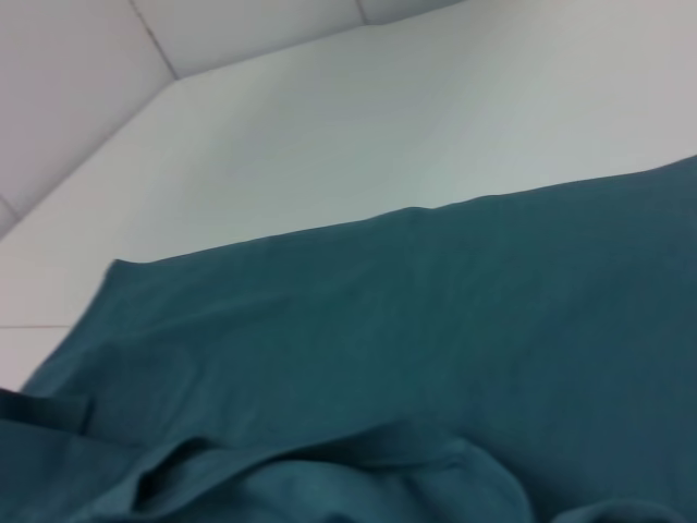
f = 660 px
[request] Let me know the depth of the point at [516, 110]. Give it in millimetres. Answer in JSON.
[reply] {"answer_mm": 580}
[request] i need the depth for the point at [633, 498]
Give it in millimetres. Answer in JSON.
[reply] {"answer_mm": 267}
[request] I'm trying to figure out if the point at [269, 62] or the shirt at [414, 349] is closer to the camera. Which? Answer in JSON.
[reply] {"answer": "shirt at [414, 349]"}
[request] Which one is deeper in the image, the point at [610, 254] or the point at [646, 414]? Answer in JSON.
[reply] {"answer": "point at [610, 254]"}
